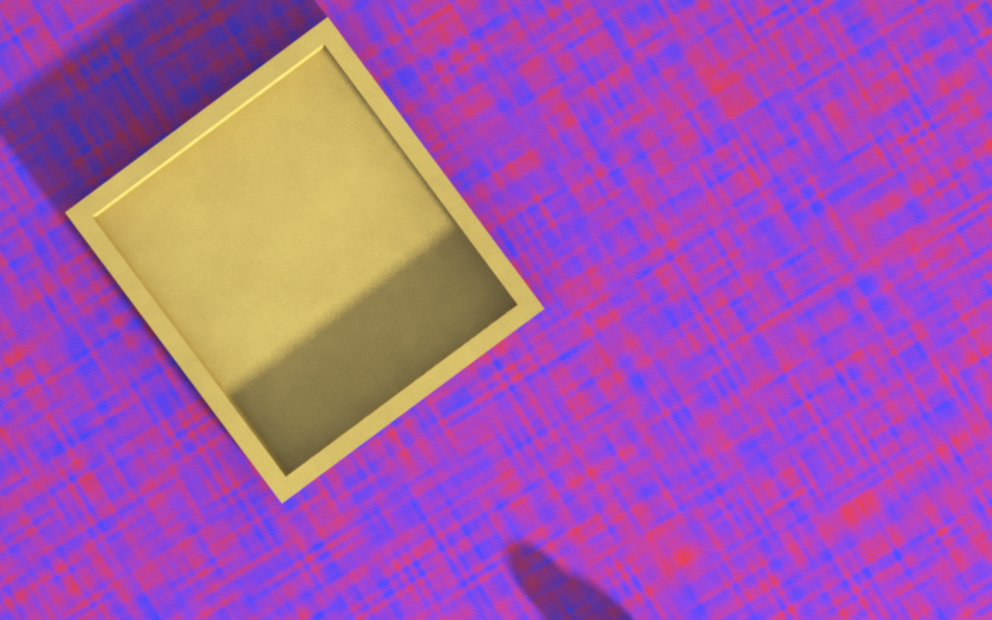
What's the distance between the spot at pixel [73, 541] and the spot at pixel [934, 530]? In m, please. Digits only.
0.27
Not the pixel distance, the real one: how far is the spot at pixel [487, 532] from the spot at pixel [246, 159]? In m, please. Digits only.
0.14
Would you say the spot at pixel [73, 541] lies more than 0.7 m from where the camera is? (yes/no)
Yes.
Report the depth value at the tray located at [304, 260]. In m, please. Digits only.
1.23
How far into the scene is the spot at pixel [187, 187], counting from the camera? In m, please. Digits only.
1.23
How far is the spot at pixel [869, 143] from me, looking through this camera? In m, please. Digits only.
1.23
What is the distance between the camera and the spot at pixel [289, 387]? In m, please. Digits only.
1.23
